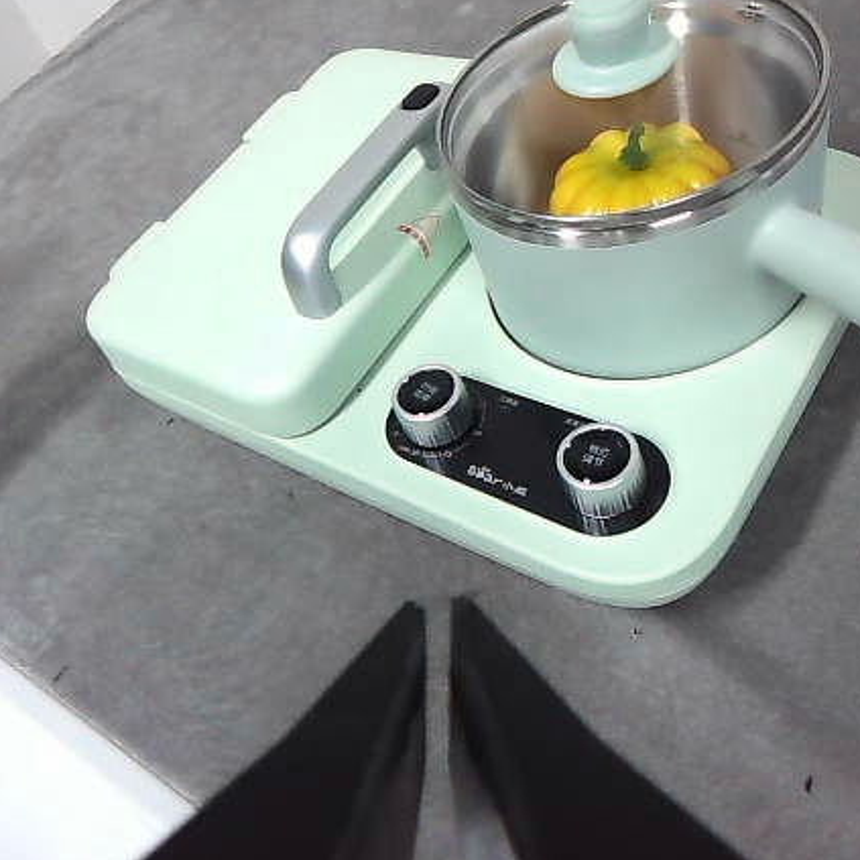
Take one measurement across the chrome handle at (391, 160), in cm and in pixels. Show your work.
Physical span ≈ 13.3 cm
Endpoints: (291, 296), (448, 84)
Span in the image = √((448 - 291)² + (296 - 84)²) = 264 px
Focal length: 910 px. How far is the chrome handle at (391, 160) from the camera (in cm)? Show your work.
Distance from the camera = focal length · physical span / span in the image = 910 · 13.3 / 264 = 45.8 cm
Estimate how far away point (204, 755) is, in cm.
41.1
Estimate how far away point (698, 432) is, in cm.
37.4
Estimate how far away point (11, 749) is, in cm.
44.2
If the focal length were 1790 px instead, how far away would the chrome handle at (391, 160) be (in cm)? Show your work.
Distance from the camera = focal length · physical span / span in the image = 1790 · 13.3 / 264 = 90.2 cm
